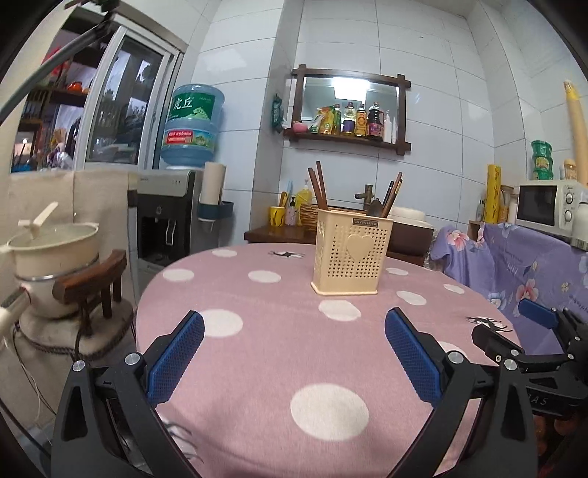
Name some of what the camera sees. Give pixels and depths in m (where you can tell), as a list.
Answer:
- cream utensil holder [351, 256]: 0.400 m
- pot [55, 245]
- round table [257, 349]: 0.239 m
- stool [94, 285]

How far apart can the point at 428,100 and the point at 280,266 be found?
1.437 m

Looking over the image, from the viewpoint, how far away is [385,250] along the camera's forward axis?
41.4cm

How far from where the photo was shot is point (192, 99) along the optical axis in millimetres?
730

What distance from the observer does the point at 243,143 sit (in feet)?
3.174

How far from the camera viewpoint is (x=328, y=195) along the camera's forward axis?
132.4 cm

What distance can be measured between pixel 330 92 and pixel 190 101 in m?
0.895

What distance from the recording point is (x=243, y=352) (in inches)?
9.10

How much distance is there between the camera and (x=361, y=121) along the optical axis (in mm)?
1114

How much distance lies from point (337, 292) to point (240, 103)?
1.007m

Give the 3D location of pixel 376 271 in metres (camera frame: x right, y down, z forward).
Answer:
(0.162, 0.048, 0.422)

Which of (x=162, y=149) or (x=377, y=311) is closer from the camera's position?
(x=377, y=311)

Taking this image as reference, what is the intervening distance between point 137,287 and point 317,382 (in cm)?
107.1

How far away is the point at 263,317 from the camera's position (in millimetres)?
312

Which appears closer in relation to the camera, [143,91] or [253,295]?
[253,295]

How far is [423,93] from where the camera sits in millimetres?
1042

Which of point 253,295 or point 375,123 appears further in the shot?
point 375,123

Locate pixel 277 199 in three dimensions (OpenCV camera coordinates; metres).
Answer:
(-0.105, -0.296, 1.386)
